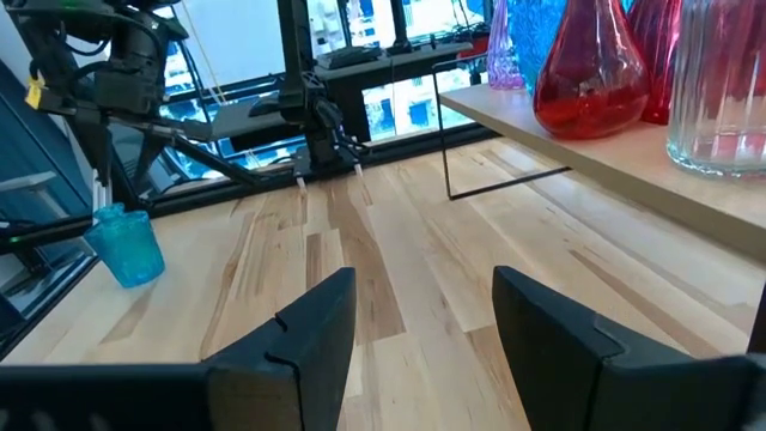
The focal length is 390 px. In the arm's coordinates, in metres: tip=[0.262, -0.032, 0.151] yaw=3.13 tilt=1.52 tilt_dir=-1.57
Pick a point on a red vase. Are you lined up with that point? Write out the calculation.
Red vase: at (591, 90)
Spot straight below the gripper: below the image
Error right in the image ≈ 0.109 m
Error up in the image ≈ 0.140 m
Image right, in the arm's axes = (cos(yaw), sin(yaw)) = (cos(3.13), sin(3.13)) = (-1.000, 0.012)
Image up, in the arm's axes = (-sin(yaw), cos(yaw)) = (-0.012, -1.000)
Move = error right * image right + error up * image up = 0.109 * (-1.000, 0.012) + 0.140 * (-0.012, -1.000) = (-0.111, -0.139) m
New position = tip + move = (0.262, -0.032) + (-0.111, -0.139) = (0.151, -0.171) m
Distance to move = sqrt((-0.111)^2 + (-0.139)^2) = 0.178 m
Lined up (within 0.02 m)? 0.178 >= 0.02, so no
